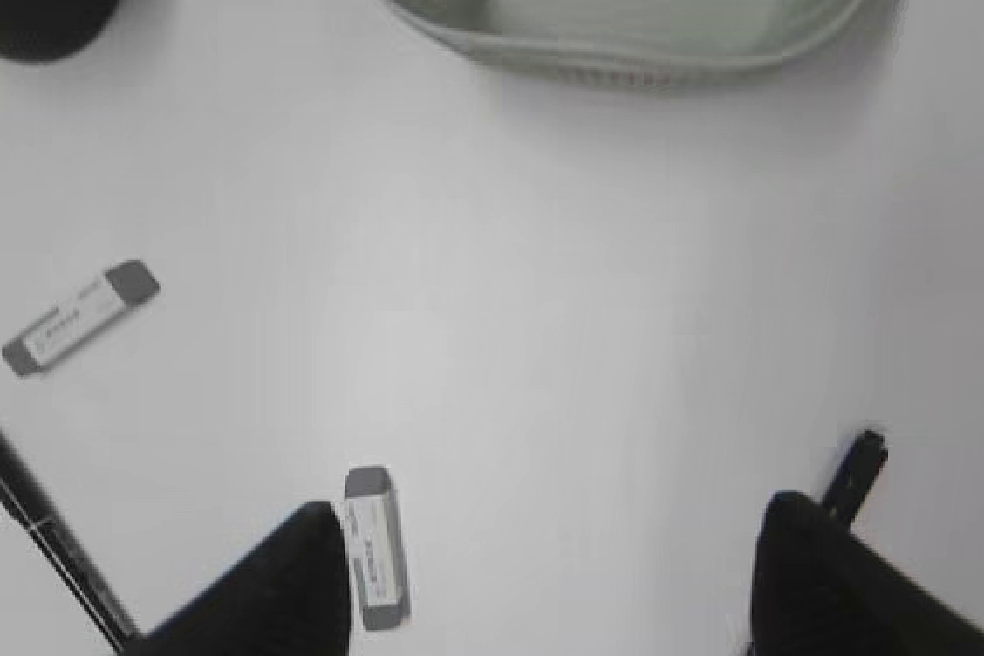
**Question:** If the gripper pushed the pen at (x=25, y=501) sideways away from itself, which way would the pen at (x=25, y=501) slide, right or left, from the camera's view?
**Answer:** left

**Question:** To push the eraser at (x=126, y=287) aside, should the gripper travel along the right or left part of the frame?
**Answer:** left

